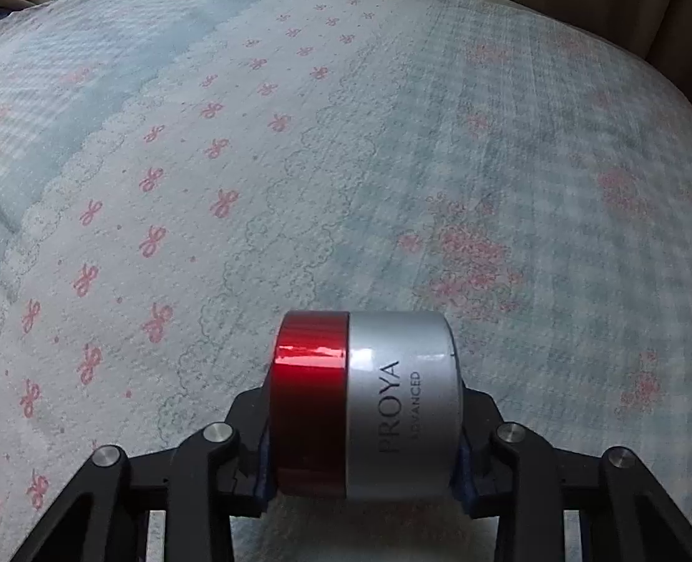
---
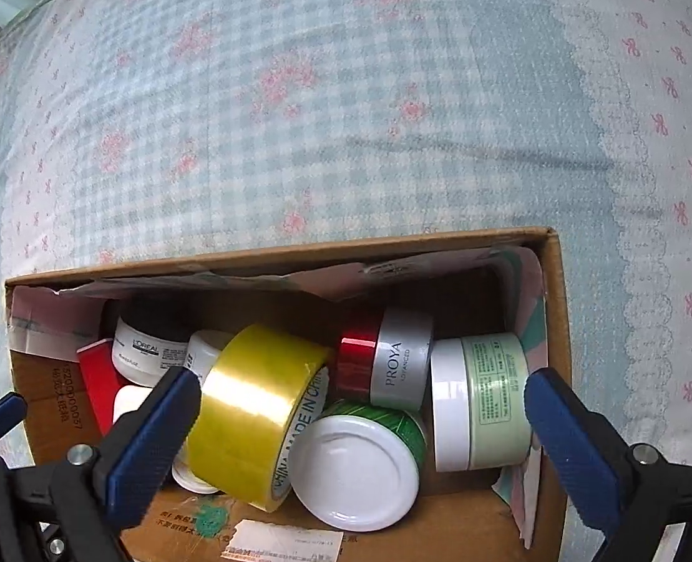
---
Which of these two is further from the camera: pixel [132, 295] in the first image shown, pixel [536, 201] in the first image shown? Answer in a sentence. As for pixel [132, 295] in the first image shown and pixel [536, 201] in the first image shown, the farther away is pixel [536, 201] in the first image shown.
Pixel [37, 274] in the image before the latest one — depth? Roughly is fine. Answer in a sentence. From where the picture was taken, pixel [37, 274] in the image before the latest one is about 144 mm away.
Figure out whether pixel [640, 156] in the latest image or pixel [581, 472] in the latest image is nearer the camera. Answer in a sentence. Of pixel [581, 472] in the latest image and pixel [640, 156] in the latest image, the camera is closer to pixel [581, 472] in the latest image.
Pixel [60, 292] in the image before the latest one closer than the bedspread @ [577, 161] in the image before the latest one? Yes
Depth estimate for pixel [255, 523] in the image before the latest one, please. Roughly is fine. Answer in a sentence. Pixel [255, 523] in the image before the latest one lies at roughly 101 mm from the camera.
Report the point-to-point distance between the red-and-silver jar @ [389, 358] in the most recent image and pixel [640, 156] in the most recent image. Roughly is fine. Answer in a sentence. Pixel [640, 156] in the most recent image lies at a distance from the red-and-silver jar @ [389, 358] in the most recent image of about 199 mm.
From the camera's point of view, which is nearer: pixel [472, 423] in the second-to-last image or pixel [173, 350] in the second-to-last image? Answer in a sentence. Pixel [472, 423] in the second-to-last image and pixel [173, 350] in the second-to-last image differ in depth, and the closer of them is pixel [472, 423] in the second-to-last image.
